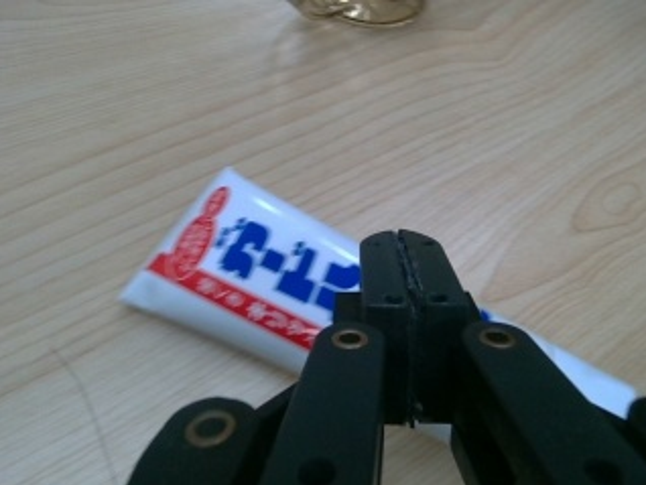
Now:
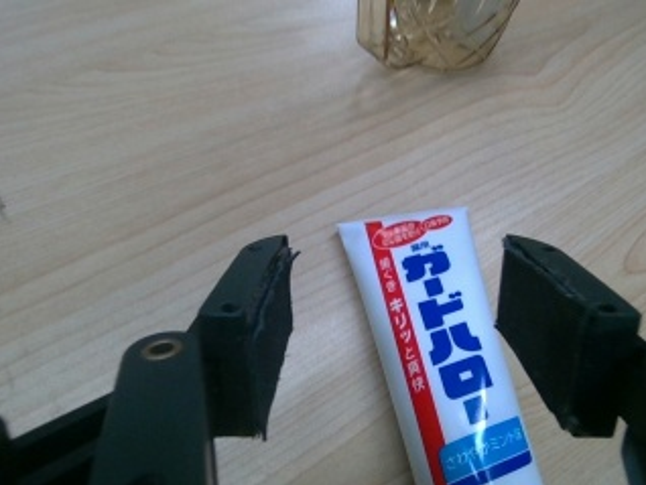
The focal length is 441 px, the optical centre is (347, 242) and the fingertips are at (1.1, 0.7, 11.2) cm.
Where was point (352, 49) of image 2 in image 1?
[272, 2]
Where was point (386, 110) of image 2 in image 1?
[307, 63]
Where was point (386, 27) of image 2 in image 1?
out of view
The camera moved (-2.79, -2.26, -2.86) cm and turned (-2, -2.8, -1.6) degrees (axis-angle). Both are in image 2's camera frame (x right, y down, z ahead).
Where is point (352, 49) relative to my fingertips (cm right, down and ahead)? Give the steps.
Same point in image 1: (272, 2)
Lens distortion: small
Without the rotation = (272, 2) rotated by (2, 2.8, 1.6) degrees = (300, -18)
Shift in y = -18 − 49 = -67 px
Pixels from centre = -18 − 242 = -260 px
Depth = (focal length × move down − pixels from centre × move ahead) ÷ shift = (441 × (-2.26) − (-260) × (-2.86)) ÷ (-67) = (-996.66 − 743.6) ÷ (-67) = -1740.26 ÷ (-67) = 26.0 cm
Right of the camera = (x − centre x) × depth ÷ focal length = (352 − 347) × 26.0 ÷ 441 = 0.3 cm
Down from the camera = (y − centre y) × depth ÷ focal length = (49 − 242) × 26.0 ÷ 441 = -11.4 cm
Offset = (right, down, depth) − fingertips = (0.3, -11.4, 26.0) − (1.1, 0.7, 11.2) = (-0.8, -12.1, 14.8) cm
Would the fingertips close on that exact spot? no
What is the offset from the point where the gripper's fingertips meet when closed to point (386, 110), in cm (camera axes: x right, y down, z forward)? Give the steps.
Same point in image 1: (307, 63)
Lens distortion: small
Without the rotation = (307, 63) rotated by (2, 2.8, 1.6) degrees = (333, 45)
Shift in y = 45 − 110 = -65 px
Pixels from centre = 45 − 242 = -197 px
Depth = (focal length × move down − pixels from centre × move ahead) ÷ shift = (441 × (-2.26) − (-197) × (-2.86)) ÷ (-65) = (-996.66 − 563.42) ÷ (-65) = -1560.08 ÷ (-65) = 24.0 cm
Right of the camera = (x − centre x) × depth ÷ focal length = (386 − 347) × 24.0 ÷ 441 = 2.1 cm
Down from the camera = (y − centre y) × depth ÷ focal length = (110 − 242) × 24.0 ÷ 441 = -7.2 cm
Offset = (right, down, depth) − fingertips = (2.1, -7.2, 24.0) − (1.1, 0.7, 11.2) = (1.0, -7.9, 12.8) cm
Would the fingertips close on that exact spot? no
